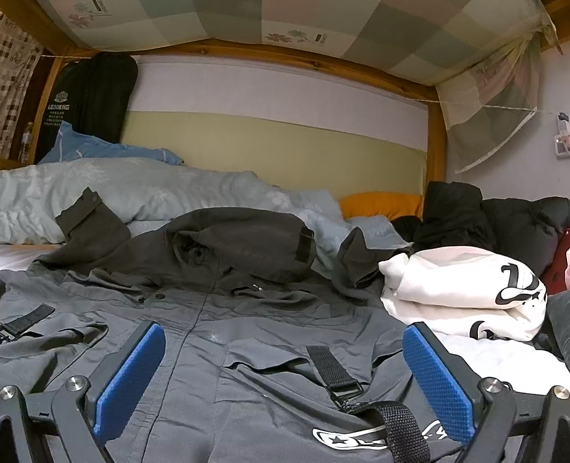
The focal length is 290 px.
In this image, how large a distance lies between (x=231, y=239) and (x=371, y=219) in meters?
0.565

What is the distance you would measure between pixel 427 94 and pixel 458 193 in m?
0.853

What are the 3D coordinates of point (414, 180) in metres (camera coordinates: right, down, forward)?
(0.645, -0.257, 1.312)

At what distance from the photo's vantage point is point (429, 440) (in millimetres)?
124

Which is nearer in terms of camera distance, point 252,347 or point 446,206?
point 252,347

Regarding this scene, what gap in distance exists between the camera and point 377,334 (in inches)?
12.31

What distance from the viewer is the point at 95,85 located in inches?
39.15

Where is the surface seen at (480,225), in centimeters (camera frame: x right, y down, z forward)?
(47.4, -1.9, 57.8)

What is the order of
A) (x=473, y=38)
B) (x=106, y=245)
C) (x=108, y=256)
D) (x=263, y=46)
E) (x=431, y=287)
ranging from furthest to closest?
1. (x=263, y=46)
2. (x=473, y=38)
3. (x=106, y=245)
4. (x=108, y=256)
5. (x=431, y=287)

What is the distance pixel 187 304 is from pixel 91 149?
3.411ft

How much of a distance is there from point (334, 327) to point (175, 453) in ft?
0.878

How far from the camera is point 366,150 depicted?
1270 millimetres

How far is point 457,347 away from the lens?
301 mm

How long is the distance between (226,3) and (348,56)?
575 mm

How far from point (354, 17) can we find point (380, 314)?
921mm

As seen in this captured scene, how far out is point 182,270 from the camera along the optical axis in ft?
1.733

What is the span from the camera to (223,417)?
14.5cm

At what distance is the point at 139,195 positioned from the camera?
0.708m

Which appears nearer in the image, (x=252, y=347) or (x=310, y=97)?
(x=252, y=347)

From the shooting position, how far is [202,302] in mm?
398

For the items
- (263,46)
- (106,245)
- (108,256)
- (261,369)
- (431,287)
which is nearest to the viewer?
(261,369)

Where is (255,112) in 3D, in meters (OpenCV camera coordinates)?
(-0.132, -0.529, 1.189)

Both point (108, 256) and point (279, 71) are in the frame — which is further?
point (279, 71)
